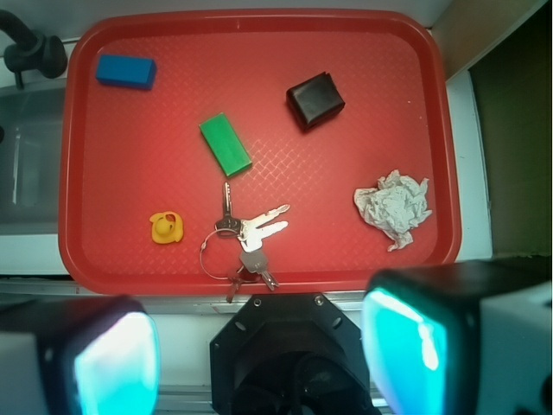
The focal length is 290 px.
Q: In the real world, how wide is the block seen at (125, 72) in centimetres?
A: About 3.4 centimeters.
Q: Compute the real length of the block seen at (125, 72). Measure in centimetres.
A: About 6.6 centimeters.
Q: How far does the faucet seen at (30, 53) lie from the point of view of this shot in centimetres?
A: About 27.6 centimeters.
